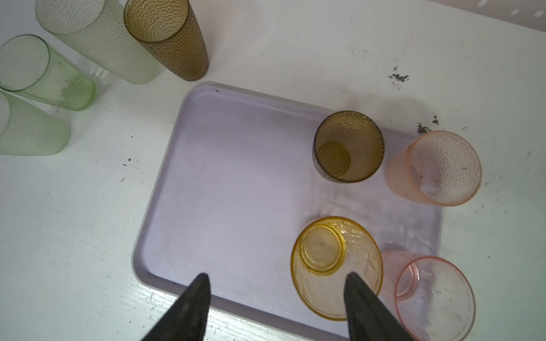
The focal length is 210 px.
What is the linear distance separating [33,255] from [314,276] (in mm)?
391

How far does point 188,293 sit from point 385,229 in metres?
0.270

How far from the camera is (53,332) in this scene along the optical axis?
0.954ft

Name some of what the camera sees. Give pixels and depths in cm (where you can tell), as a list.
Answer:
- amber glass [336, 268]
- table [303, 44]: 32.7 cm
- tray [238, 190]: 29.9 cm

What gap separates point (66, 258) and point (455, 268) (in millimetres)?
472

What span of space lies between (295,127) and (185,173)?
171 mm

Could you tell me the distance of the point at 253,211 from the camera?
0.293 meters

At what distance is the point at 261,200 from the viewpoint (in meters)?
0.295

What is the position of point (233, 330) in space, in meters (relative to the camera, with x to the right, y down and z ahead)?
(-0.050, 0.192, 0.277)

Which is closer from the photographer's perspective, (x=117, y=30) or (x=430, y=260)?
(x=430, y=260)

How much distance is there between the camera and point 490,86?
0.299 m

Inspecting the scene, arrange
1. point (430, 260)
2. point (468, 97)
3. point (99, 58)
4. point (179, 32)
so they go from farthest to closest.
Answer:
1. point (468, 97)
2. point (99, 58)
3. point (179, 32)
4. point (430, 260)

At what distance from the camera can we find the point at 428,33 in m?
0.316

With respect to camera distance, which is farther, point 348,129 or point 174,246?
point 174,246

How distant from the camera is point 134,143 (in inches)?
12.63

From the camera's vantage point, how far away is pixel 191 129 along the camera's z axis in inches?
12.43

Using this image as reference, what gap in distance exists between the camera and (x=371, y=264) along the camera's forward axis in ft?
0.676

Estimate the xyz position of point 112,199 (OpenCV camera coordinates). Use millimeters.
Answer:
(-231, 39, 311)
